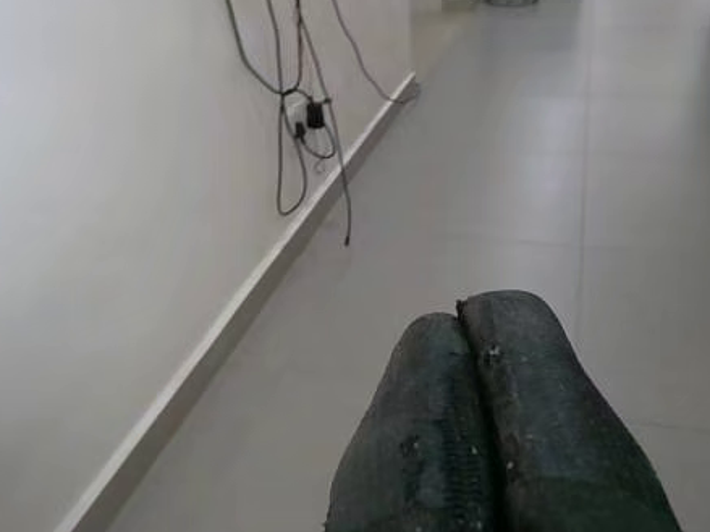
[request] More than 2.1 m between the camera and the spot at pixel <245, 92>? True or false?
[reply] False.
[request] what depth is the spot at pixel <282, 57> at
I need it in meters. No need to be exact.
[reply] 1.3 m.
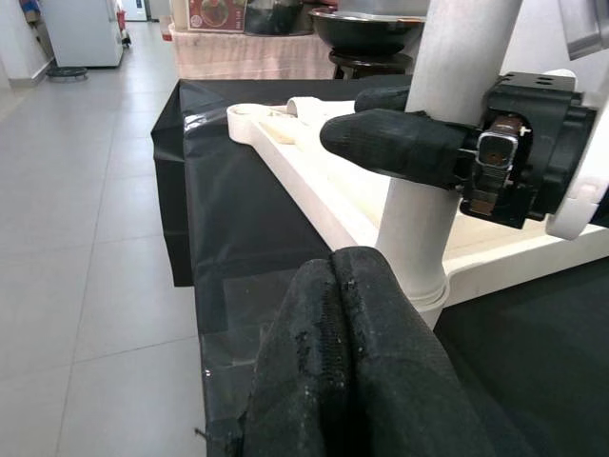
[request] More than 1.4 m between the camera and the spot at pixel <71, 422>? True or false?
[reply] False.
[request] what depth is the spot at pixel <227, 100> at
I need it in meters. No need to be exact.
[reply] 0.6 m.
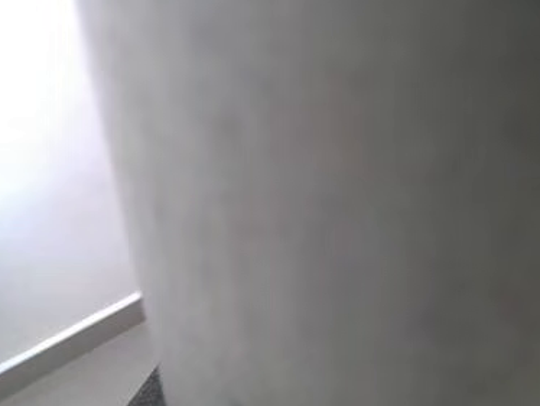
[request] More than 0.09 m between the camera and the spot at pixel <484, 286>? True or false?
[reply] False.
